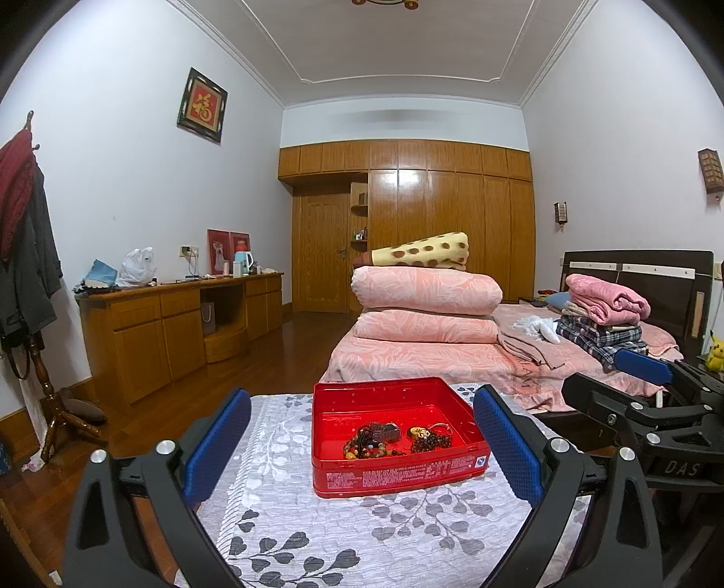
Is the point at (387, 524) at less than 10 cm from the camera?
No

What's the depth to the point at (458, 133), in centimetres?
The point at (458, 133) sits about 311.5 cm away.

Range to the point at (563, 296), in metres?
Approximately 1.837 m.

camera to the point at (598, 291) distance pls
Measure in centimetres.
90.1 cm.

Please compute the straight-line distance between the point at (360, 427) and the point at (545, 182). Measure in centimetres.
My estimate is 370.0 cm.

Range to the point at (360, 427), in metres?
I'd estimate 0.432 m.

